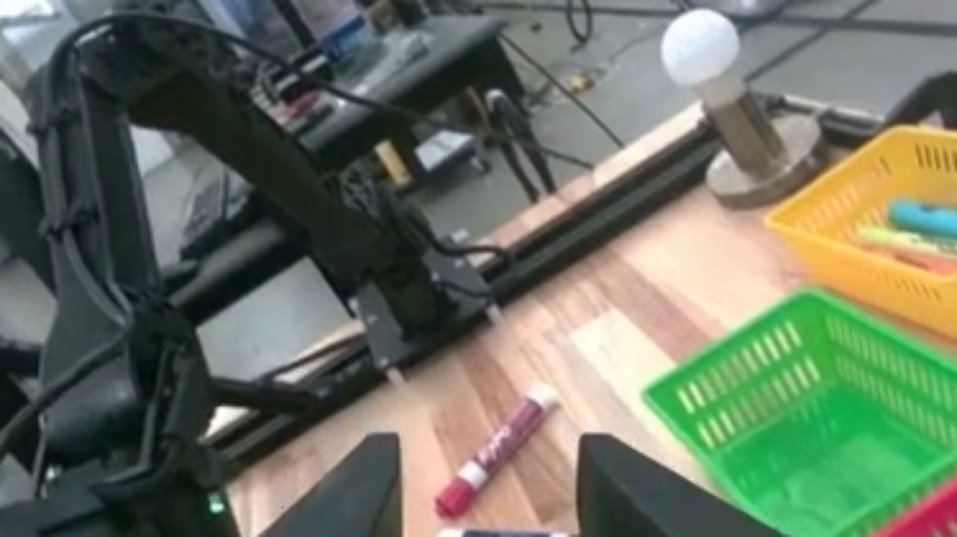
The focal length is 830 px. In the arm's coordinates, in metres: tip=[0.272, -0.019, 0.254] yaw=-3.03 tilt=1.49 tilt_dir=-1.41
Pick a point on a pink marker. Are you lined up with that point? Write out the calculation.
Pink marker: pixel (454, 497)
Going straight down, the gripper lands: below the picture
Gap right in the picture ≈ -0.117 m
Gap up in the picture ≈ 0.350 m
Picture right, in the arm's axes = (cos(yaw), sin(yaw)) = (cos(-3.03), sin(-3.03)) = (-0.994, -0.111)
Picture up, in the arm's axes = (-sin(yaw), cos(yaw)) = (0.111, -0.994)
Move = gap right · picture right + gap up · picture up = -0.117 · (-0.994, -0.111) + 0.350 · (0.111, -0.994) = (0.155, -0.335) m
New position = tip + move = (0.272, -0.019) + (0.155, -0.335) = (0.427, -0.354) m
Length of the move = √(0.155² + (-0.335)²) = 0.369 m
Lined up (within 0.02 m)? 0.369 ≥ 0.02, so no
